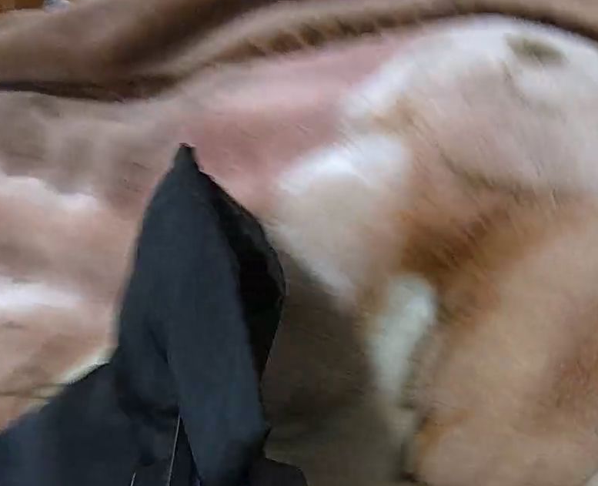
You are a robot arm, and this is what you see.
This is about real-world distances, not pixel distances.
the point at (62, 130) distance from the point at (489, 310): 41 cm
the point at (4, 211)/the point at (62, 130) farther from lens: the point at (62, 130)
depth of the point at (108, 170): 29 cm
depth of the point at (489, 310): 14 cm
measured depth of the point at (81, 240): 28 cm
